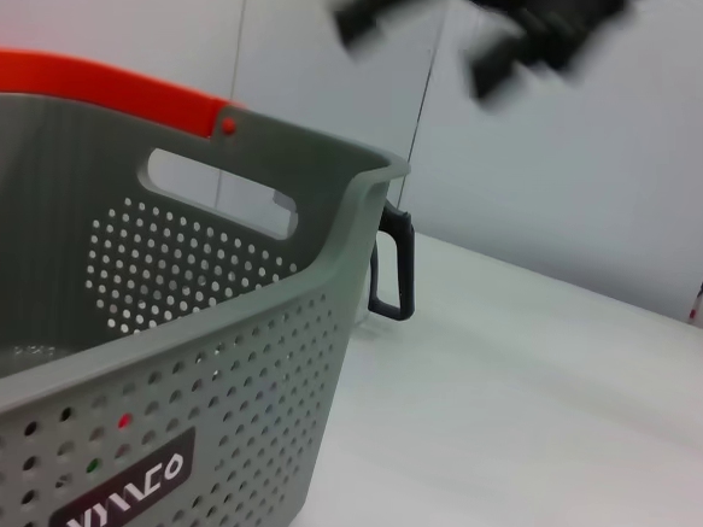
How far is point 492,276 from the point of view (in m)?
0.866

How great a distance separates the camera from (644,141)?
2.876ft

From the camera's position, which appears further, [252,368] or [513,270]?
[513,270]

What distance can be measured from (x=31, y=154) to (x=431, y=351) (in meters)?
0.348

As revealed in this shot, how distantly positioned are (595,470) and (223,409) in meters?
0.333

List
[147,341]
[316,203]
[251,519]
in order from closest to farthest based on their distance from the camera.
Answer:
[147,341] < [251,519] < [316,203]

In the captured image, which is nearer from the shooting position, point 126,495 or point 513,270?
point 126,495

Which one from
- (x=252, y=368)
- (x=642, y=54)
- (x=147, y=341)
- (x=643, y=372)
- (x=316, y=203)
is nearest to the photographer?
(x=147, y=341)

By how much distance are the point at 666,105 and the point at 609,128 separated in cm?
6.5

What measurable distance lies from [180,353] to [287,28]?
0.504 metres

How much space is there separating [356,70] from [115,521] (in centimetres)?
64.5

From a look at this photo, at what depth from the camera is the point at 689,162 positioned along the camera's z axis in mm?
864

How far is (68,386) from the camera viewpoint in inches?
6.91

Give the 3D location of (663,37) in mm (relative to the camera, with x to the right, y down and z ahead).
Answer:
(354, -256, 845)

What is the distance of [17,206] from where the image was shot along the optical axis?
17.46 inches

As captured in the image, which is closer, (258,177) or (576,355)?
(258,177)

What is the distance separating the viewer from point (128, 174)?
0.443 metres

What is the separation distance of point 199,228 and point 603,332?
49.1cm

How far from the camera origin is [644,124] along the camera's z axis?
872mm

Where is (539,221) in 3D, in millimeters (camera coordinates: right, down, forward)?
(241, -54, 945)

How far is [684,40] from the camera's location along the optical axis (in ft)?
2.748

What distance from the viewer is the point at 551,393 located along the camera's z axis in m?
0.600

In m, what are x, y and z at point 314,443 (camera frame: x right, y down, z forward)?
(-0.018, 0.088, 0.359)
